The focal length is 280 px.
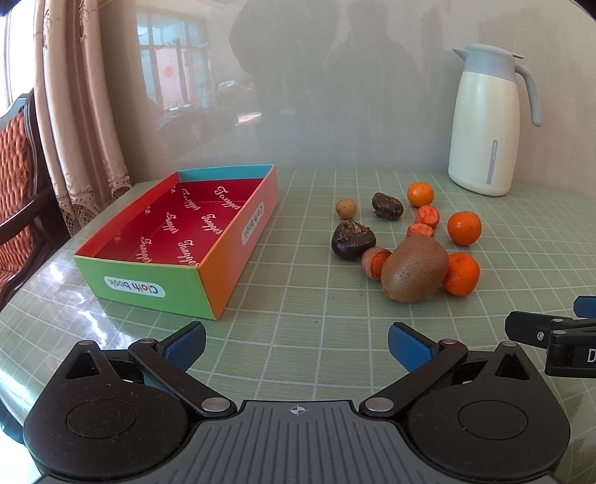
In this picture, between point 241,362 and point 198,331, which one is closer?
point 198,331

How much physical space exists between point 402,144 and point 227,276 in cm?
45.8

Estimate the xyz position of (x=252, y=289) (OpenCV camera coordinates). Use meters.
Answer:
(-0.044, 0.031, 0.264)

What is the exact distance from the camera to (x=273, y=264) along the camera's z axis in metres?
0.294

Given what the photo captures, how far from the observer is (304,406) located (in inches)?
2.40

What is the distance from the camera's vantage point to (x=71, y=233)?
55.2 centimetres

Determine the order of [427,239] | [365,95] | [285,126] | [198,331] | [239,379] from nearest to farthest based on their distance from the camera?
1. [198,331]
2. [239,379]
3. [427,239]
4. [365,95]
5. [285,126]

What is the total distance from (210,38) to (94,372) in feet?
2.048

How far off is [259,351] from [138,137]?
0.651 meters

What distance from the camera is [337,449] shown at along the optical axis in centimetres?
4.6

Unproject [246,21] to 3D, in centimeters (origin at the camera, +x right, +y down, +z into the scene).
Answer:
(-10.5, -47.6, 40.3)

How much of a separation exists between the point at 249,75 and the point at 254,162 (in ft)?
0.642

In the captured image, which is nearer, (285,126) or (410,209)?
(410,209)

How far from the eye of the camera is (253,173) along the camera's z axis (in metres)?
0.389

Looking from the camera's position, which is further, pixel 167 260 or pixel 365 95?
pixel 365 95

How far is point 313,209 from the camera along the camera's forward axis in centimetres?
39.1

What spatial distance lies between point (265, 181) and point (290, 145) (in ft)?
0.847

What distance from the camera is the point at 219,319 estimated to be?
0.765 ft

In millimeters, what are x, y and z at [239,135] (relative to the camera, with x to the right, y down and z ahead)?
(-127, -263, 554)

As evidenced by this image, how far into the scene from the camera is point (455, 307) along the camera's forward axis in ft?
0.730

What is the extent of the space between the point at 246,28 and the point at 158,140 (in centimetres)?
33.9

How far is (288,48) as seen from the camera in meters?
0.434

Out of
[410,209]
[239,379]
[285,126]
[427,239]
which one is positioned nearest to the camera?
[239,379]
